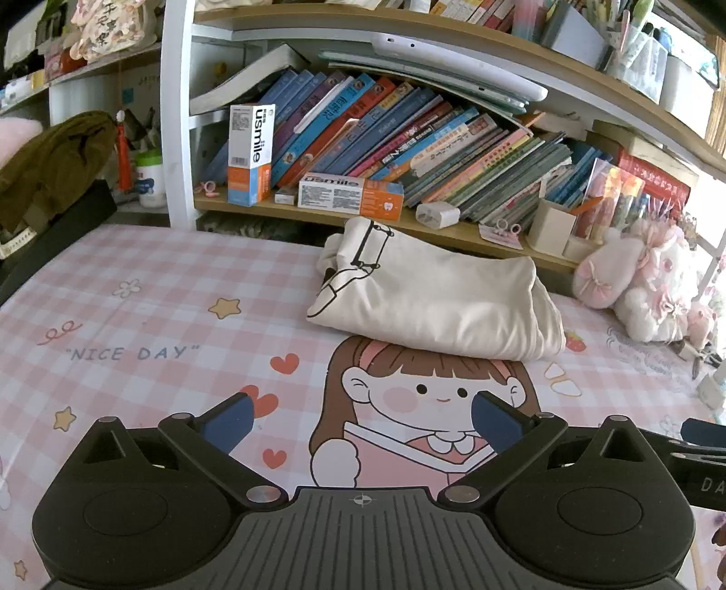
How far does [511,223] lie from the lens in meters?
0.490

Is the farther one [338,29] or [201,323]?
[338,29]

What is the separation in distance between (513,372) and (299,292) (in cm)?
24.3

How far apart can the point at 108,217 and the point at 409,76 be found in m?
0.564

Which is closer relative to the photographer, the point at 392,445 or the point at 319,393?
the point at 392,445

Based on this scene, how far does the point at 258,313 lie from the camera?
0.333m

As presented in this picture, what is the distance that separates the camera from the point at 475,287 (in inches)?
13.99

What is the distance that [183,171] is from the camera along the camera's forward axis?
1.339 feet

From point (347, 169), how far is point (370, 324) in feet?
0.948

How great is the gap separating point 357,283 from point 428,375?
10.4 centimetres

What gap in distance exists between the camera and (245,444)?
0.220m

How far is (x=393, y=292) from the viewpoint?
12.29 inches

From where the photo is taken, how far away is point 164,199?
1.649 ft

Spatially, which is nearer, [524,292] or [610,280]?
[524,292]

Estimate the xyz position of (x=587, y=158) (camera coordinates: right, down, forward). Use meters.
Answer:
(0.358, -0.249, 0.416)

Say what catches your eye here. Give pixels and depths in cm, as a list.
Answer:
- garment [436,300]: 31.6 cm
- worktop [136,291]: 33.4 cm

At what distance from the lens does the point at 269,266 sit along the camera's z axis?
1.328 ft

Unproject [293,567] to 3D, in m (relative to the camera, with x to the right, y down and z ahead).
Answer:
(-0.011, 0.039, 0.041)
